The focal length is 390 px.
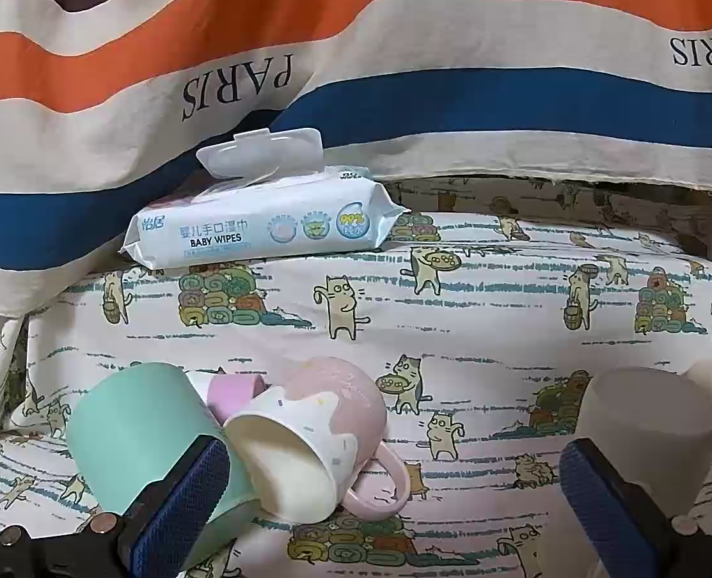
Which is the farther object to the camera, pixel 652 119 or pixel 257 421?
pixel 652 119

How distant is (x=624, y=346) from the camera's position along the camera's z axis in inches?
11.45

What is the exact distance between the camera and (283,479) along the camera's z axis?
0.690ft

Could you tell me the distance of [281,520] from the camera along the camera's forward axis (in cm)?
21.4

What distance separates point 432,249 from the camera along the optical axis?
11.67 inches

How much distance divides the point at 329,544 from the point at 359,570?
2.7 centimetres

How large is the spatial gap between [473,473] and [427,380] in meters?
0.085

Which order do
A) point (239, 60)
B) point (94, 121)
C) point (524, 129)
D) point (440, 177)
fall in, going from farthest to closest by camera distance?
1. point (440, 177)
2. point (524, 129)
3. point (239, 60)
4. point (94, 121)

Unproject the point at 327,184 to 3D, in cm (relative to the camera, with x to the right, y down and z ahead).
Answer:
(-2.1, -7.5, 27.7)

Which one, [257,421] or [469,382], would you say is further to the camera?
[469,382]

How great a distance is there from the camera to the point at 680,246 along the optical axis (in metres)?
0.365

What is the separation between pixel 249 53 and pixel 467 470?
1.236 ft

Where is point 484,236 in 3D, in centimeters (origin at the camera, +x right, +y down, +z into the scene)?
(12.3, -5.3, 36.4)

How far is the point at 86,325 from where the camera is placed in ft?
0.988

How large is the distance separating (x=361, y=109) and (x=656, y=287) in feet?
1.028

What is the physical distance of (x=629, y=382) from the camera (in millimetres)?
149

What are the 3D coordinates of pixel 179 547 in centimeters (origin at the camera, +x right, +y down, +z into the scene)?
(-4.4, 6.0, 7.2)

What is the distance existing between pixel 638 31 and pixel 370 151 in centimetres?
31.6

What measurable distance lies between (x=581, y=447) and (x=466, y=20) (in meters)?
0.348

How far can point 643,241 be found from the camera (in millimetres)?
366

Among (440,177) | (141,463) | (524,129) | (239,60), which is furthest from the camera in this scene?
(440,177)

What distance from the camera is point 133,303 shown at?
11.68 inches

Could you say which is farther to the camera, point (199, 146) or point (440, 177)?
point (440, 177)
